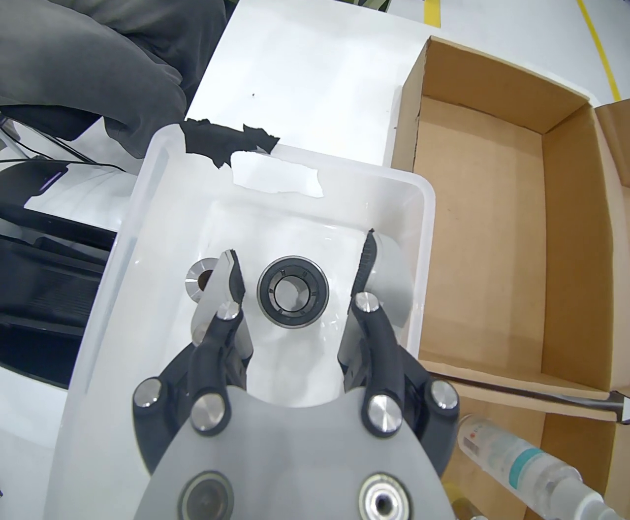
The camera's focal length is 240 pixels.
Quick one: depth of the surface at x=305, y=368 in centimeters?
22.3 cm.
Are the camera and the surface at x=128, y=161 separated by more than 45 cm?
Yes.
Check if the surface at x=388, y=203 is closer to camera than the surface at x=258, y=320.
Yes.
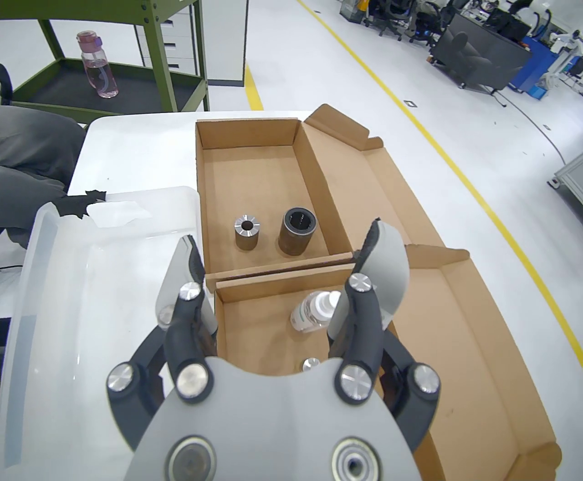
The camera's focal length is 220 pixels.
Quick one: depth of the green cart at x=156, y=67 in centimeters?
55.7 cm.
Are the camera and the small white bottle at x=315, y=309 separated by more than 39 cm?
No.
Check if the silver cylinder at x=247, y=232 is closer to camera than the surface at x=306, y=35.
Yes.
